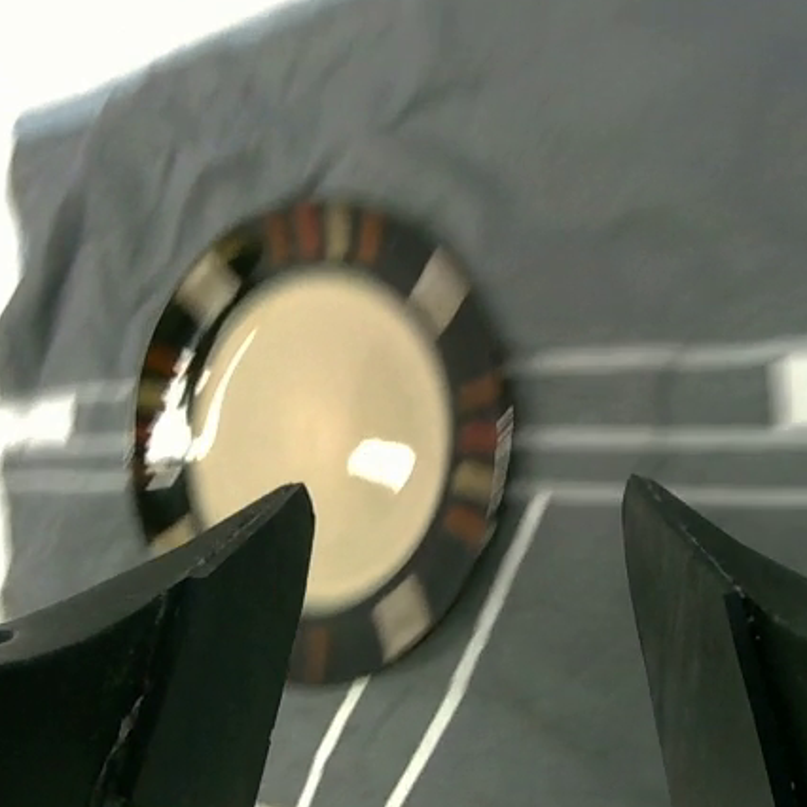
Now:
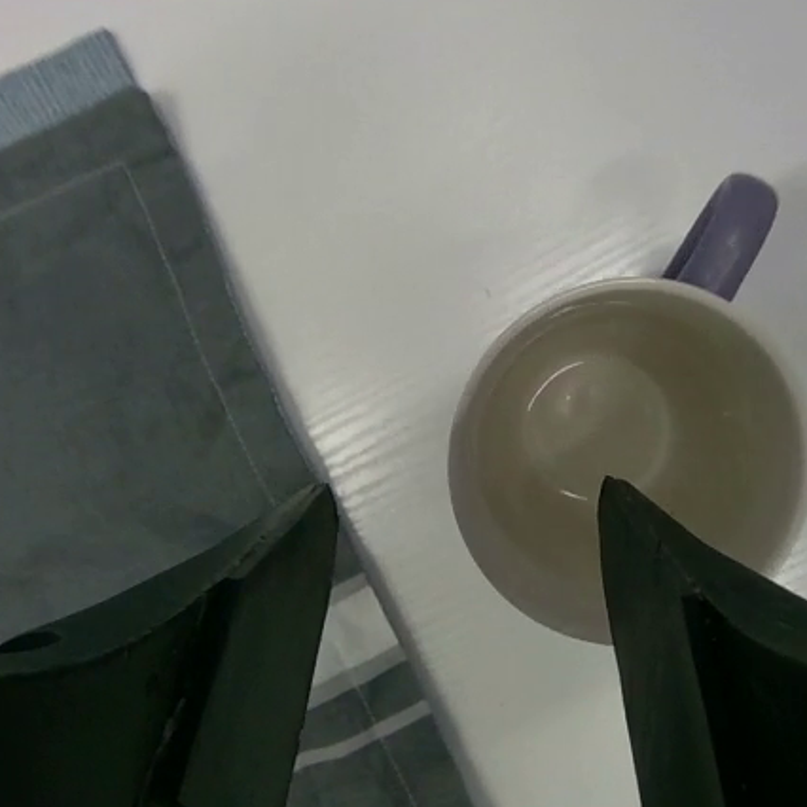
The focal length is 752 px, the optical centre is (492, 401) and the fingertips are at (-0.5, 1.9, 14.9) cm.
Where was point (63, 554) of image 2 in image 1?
[646, 226]
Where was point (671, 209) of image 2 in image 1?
out of view
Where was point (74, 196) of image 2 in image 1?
out of view
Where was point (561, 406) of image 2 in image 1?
out of view
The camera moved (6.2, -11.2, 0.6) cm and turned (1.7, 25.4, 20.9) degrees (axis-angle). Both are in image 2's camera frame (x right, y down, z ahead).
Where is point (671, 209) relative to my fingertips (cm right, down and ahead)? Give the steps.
In image 1: out of view, so can't triangulate
Estimated depth ≈ 26.8 cm
Right of the camera = (x − centre x) × depth ÷ focal length = (671 − 492) × 26.8 ÷ 752 = 6.4 cm
Down from the camera = (y − centre y) × depth ÷ focal length = (209 − 401) × 26.8 ÷ 752 = -6.8 cm
Offset = (right, down, depth) − fingertips = (6.4, -6.8, 26.8) − (-0.5, 1.9, 14.9) = (6.9, -8.7, 11.9) cm
Would closing now pinch that exact spot? no
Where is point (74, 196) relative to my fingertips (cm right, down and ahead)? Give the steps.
In image 1: out of view, so can't triangulate
Estimated depth ≈ 27.3 cm
Right of the camera ≈ -15.4 cm
Down from the camera ≈ -7.6 cm
Offset = (right, down, depth) − fingertips = (-15.4, -7.6, 27.3) − (-0.5, 1.9, 14.9) = (-14.9, -9.5, 12.4) cm
Would closing now pinch that exact spot? no
